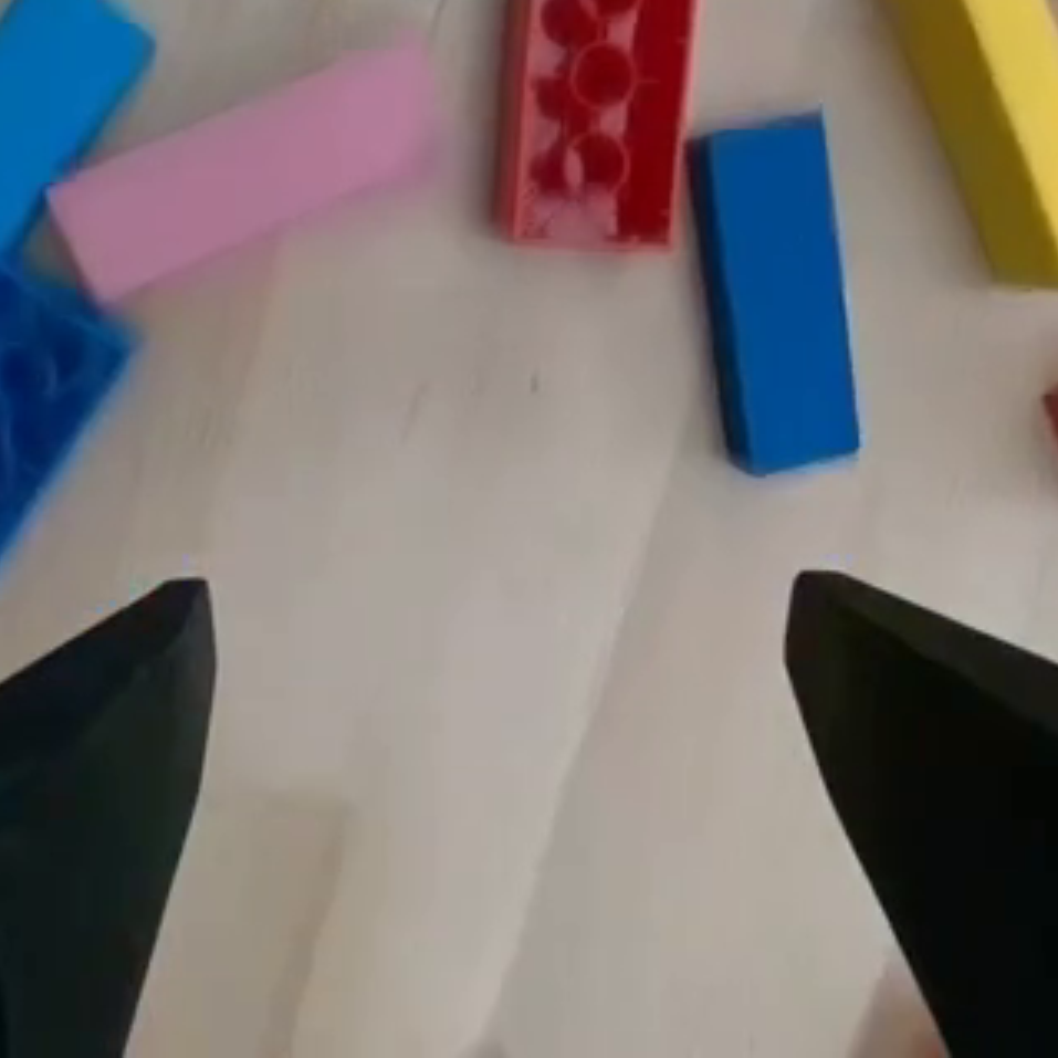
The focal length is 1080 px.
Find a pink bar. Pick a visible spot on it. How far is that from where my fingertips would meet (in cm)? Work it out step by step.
Where the fingertips would meet: at (493, 643), depth: about 10.9 cm
Pink bar: at (333, 140), depth: about 20.6 cm
Ahead = object depth - fingertip depth = 20.6 - 10.9 = 9.7 cm
Right of the fingertips: about -2.1 cm
Down from the fingertips: about -7.9 cm
Distance = sqrt(ahead^2 + right^2 + down^2) = sqrt(9.7^2 + (-2.1)^2 + (-7.9)^2) = 12.7 cm
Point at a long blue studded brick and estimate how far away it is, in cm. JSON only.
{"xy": [58, 64], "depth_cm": 19.9}
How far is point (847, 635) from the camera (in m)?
0.092
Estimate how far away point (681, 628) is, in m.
0.245
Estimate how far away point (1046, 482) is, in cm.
24.4
